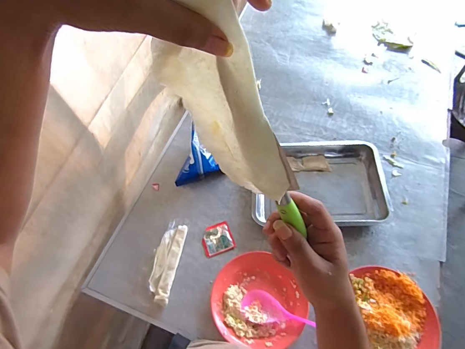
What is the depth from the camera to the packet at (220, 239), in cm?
80.0
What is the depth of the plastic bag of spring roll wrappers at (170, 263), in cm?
76.5
